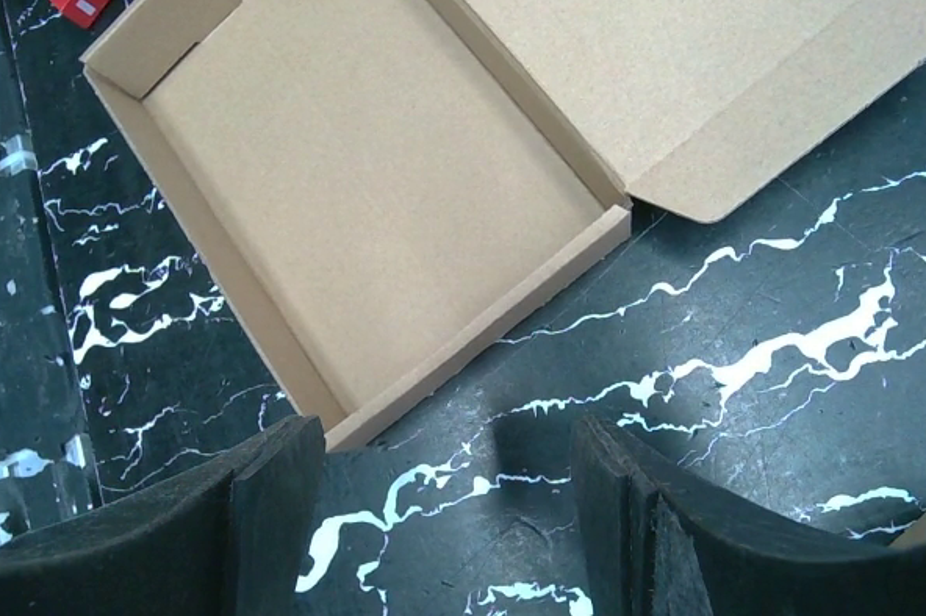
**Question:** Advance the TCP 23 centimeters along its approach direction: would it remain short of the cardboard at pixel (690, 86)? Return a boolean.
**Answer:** false

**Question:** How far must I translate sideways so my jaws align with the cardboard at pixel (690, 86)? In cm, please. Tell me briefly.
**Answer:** Approximately 7.6 centimeters to the right.

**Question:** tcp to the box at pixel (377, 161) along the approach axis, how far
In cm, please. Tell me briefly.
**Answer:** The box at pixel (377, 161): 14.0 centimeters.

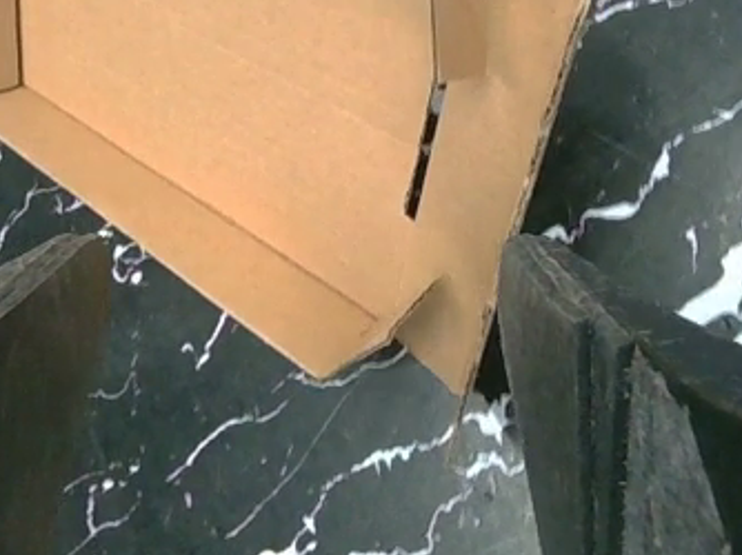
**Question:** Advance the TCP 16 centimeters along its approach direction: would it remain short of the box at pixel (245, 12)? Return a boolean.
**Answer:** false

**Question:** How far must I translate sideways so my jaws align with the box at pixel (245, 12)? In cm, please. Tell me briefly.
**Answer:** Approximately 1.8 centimeters to the left.

